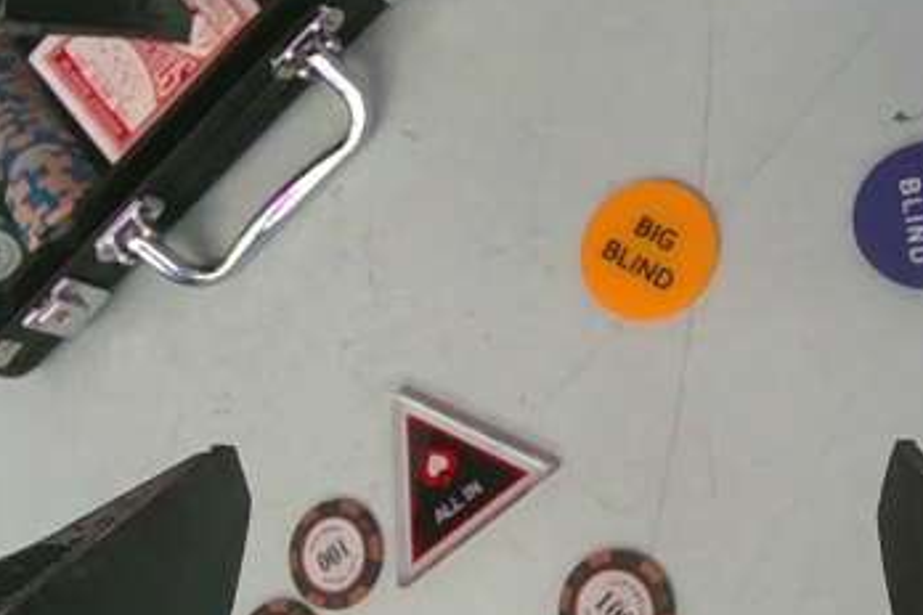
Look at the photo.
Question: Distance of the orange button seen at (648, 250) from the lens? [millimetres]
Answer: 392 mm

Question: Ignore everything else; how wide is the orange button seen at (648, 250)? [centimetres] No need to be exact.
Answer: 5 cm

